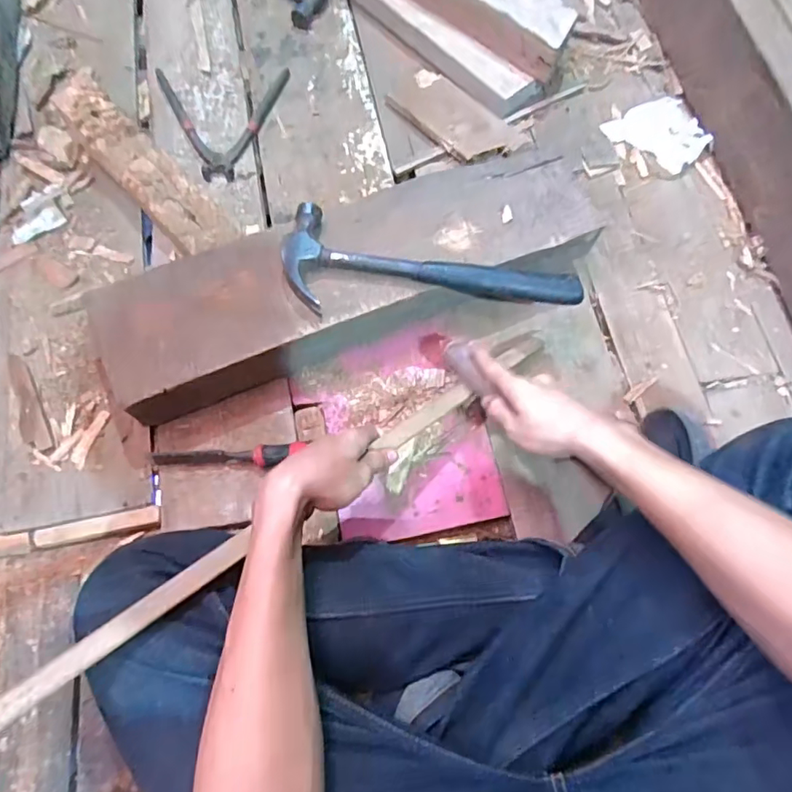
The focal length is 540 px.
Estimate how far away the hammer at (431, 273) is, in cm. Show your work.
Edges: (295, 219), (583, 300)
Actual size across the view ≈ 32.5 cm
Size in pixels = √((583 - 295)² + (300 - 219)²) = 299 px
Depth = focal length · actual size / size in pixels = 540 · 32.5 / 299 = 58.7 cm
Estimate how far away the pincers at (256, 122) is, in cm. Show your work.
Edges: (155, 75), (289, 75)
Actual size across the view ≈ 18.6 cm
Size in pixels = 289 - 155 = 134 px
Depth = focal length · actual size / size in pixels = 540 · 18.6 / 134 = 75.0 cm
